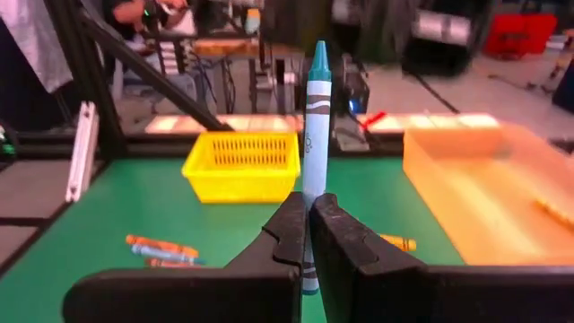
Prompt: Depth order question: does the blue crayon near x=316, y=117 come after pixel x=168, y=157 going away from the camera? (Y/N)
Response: N

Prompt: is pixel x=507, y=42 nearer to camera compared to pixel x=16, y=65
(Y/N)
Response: N

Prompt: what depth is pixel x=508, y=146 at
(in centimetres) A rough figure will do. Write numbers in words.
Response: forty-seven centimetres

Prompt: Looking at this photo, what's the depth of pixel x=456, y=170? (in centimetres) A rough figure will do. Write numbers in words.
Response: forty-seven centimetres

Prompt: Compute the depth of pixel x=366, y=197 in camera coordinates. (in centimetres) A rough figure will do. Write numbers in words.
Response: forty-two centimetres

